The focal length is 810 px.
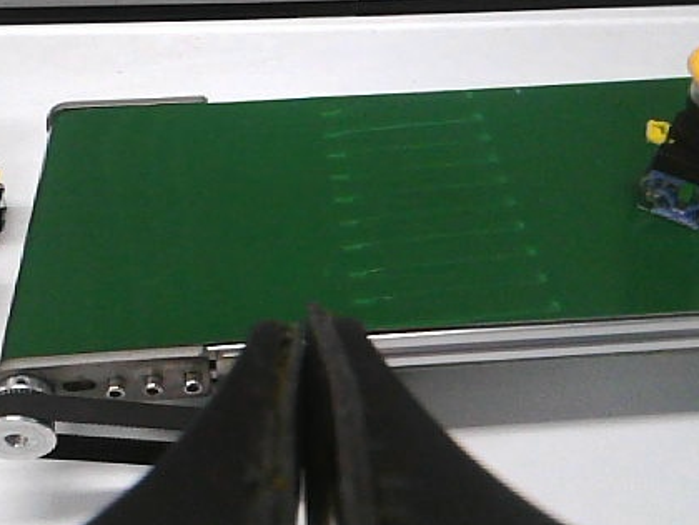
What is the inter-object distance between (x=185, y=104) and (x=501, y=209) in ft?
0.541

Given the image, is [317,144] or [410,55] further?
[410,55]

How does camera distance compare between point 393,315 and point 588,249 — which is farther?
point 588,249

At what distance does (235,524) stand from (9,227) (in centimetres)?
41.3

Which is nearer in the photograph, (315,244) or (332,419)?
(332,419)

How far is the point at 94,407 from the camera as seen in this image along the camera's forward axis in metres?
0.297

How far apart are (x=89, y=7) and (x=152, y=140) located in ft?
0.781

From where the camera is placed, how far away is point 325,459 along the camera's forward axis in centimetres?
9.8

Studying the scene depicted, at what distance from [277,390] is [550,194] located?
29.9 centimetres

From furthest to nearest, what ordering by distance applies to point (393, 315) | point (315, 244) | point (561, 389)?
point (561, 389) > point (315, 244) > point (393, 315)

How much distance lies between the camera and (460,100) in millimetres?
415

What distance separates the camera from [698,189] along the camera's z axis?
350 millimetres

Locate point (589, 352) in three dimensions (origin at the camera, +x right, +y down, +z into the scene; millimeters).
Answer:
(96, 35, 340)

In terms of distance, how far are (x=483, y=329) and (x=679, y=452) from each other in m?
0.115

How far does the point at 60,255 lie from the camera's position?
337 mm

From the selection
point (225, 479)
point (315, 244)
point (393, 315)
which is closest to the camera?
point (225, 479)

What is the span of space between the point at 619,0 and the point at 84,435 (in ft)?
1.638

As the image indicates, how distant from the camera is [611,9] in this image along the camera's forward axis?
1.984ft

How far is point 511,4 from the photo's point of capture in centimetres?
60.3

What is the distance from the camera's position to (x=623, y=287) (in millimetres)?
338

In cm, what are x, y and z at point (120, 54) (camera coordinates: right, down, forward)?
(-15.7, -14.3, 54.4)

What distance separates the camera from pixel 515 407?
1.246ft

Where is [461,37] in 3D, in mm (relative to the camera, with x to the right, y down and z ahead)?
(80, -159, 573)
